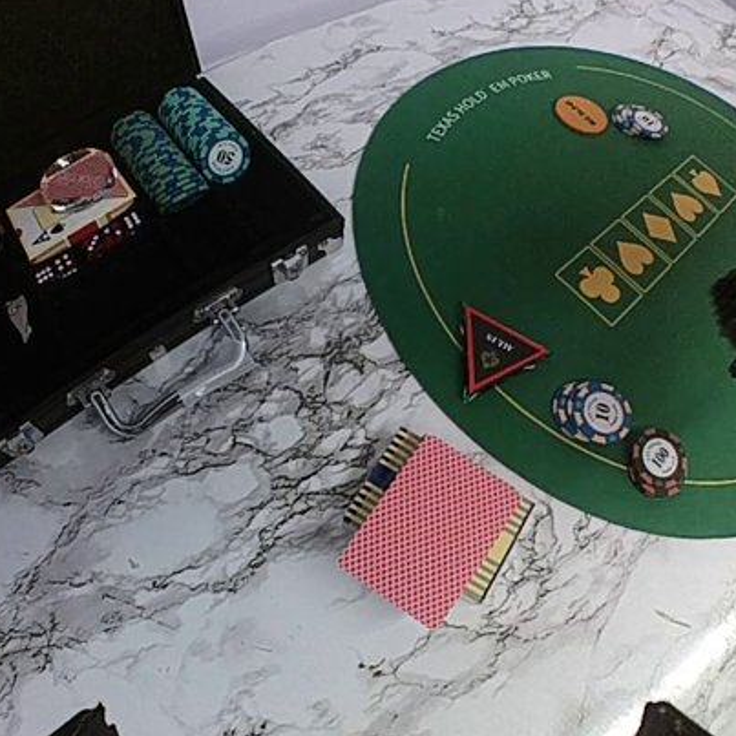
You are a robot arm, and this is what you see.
1. Determine the physical width of the red-backed card deck at [441, 523]. In centimetres, please. Number only.
8.9
2. Can you estimate how far the red-backed card deck at [441, 523] is from the orange BIG BLIND button at [583, 115] in centimetres? Number only.
39.5
